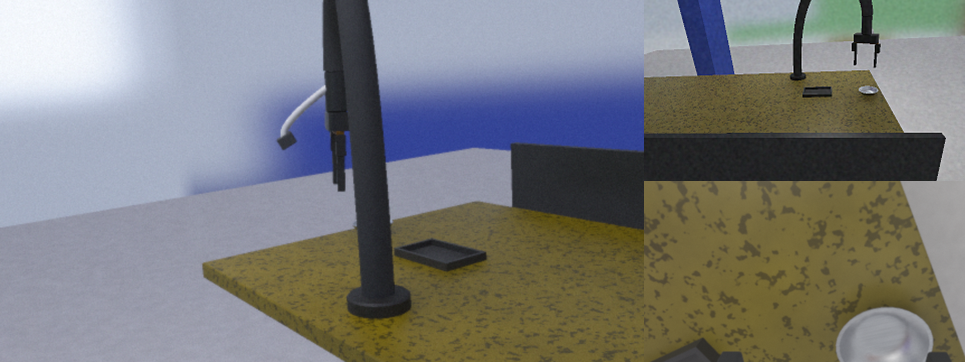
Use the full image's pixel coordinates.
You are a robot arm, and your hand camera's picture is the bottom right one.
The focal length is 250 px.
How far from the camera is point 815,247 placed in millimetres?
206

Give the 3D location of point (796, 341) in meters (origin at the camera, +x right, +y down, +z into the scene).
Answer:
(-0.007, 0.070, 0.250)

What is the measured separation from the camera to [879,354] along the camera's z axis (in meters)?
0.24

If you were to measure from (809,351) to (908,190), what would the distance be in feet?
2.22

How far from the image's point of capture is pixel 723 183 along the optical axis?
19.5cm

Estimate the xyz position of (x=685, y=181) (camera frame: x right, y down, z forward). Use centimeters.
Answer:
(-8.5, -6.5, 19.8)

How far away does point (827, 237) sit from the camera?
7.91 inches

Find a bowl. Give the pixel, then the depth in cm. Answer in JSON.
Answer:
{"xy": [884, 344], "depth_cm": 23.4}

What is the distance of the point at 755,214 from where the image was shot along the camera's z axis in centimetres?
20.1

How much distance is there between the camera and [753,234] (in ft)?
0.68

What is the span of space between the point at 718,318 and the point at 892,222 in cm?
18.0

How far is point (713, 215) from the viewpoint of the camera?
20.6cm

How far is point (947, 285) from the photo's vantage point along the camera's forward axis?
866mm
